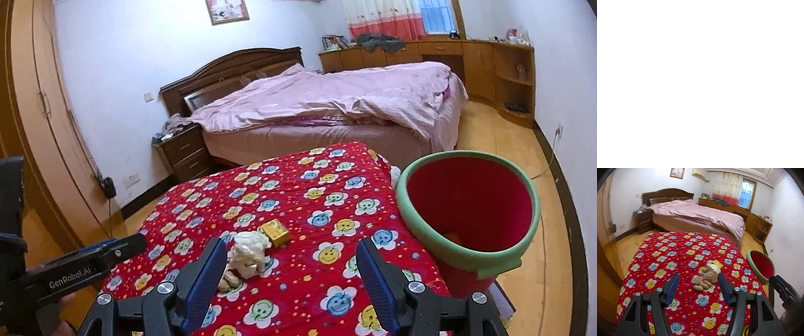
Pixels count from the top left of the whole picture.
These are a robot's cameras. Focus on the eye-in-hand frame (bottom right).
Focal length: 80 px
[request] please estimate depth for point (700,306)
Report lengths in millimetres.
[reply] approx. 188 millimeters
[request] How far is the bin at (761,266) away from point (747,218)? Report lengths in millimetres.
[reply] approx. 2804 millimeters
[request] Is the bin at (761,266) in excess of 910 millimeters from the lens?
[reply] no
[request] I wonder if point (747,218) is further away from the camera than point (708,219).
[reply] yes
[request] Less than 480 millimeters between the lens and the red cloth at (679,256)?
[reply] yes
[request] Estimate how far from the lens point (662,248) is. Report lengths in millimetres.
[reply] approx. 358 millimeters
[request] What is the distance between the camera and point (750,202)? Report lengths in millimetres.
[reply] approx. 2343 millimeters
